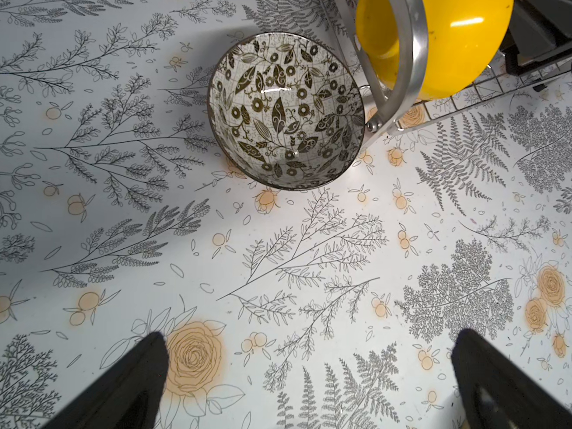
For the fingertips to be even with the dark floral bowl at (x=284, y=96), the arm must advance 20.4 centimeters.
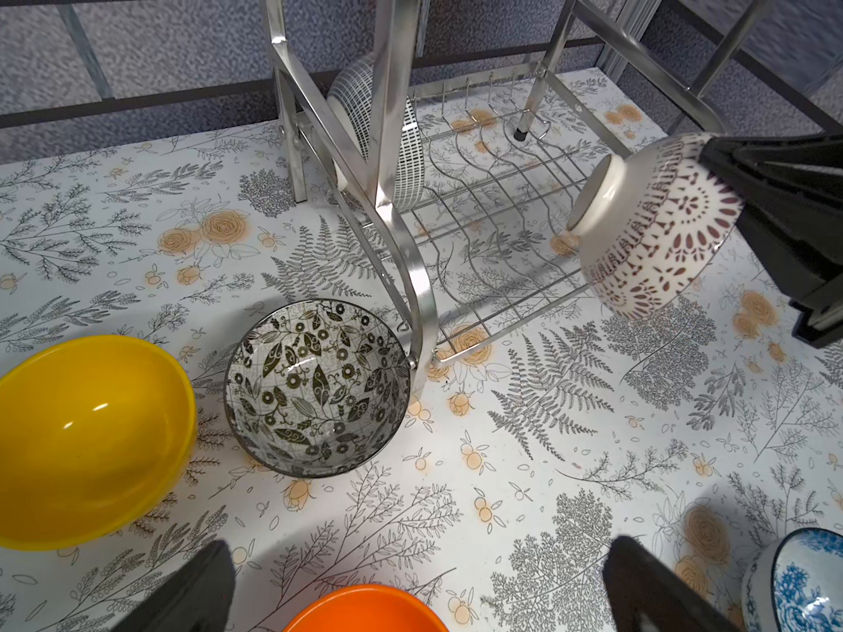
For the fingertips to be even with the dark floral bowl at (x=317, y=376), the arm must advance 19.1 centimeters.
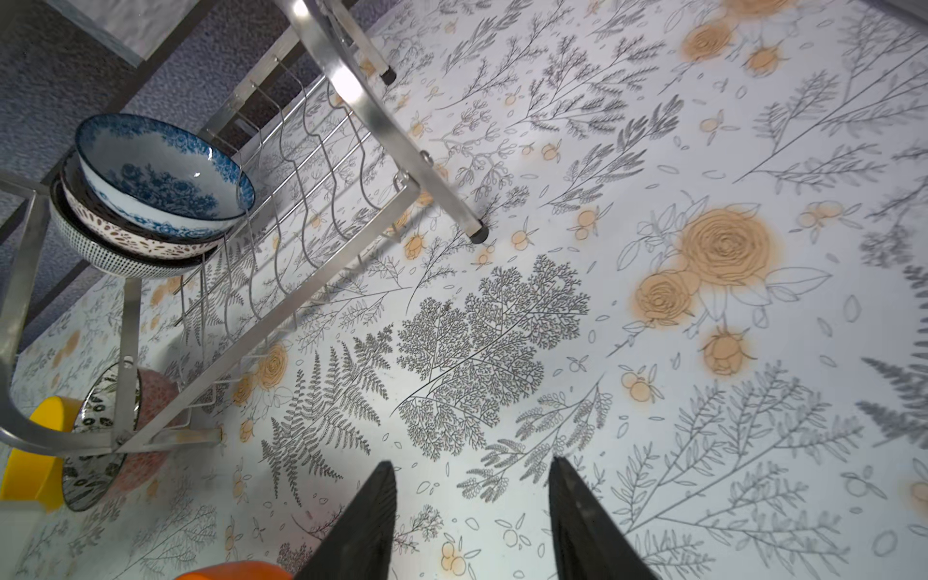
For the fingertips to be even with the petal-patterned bowl at (x=117, y=230), the arm must advance 18.4 centimeters.
